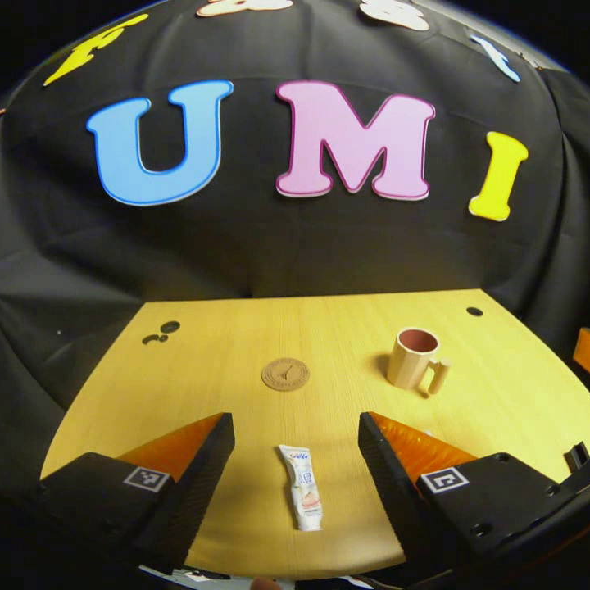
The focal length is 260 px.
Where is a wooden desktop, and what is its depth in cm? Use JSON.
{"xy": [233, 360], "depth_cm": 51.4}
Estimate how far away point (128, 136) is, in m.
0.357
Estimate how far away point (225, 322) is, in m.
0.633
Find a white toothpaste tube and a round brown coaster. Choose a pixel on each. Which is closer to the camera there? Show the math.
White toothpaste tube: at (302, 485), depth ≈ 26.3 cm
Round brown coaster: at (284, 374), depth ≈ 48.6 cm
Compare the depths: 26.3 < 48.6
Closer: white toothpaste tube
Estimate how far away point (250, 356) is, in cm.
52.9
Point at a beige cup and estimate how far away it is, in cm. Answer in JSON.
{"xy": [414, 358], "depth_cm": 39.5}
